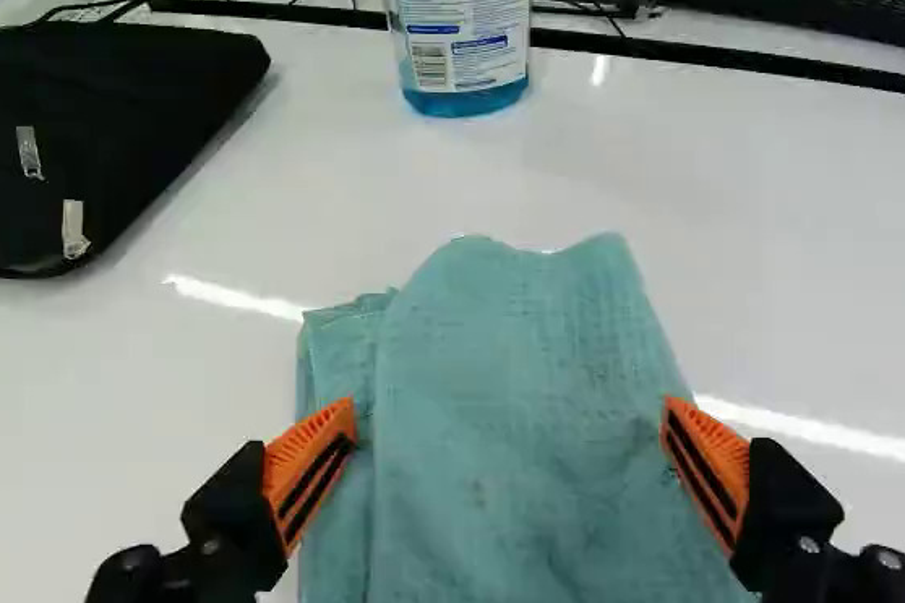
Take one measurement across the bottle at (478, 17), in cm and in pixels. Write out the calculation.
Real size ≈ 10.2 cm
Endpoints: (388, 17), (529, 17)
Apparent size = 529 - 388 = 141 px
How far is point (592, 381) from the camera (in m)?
0.190
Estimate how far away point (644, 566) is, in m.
0.150
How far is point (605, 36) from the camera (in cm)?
39.2
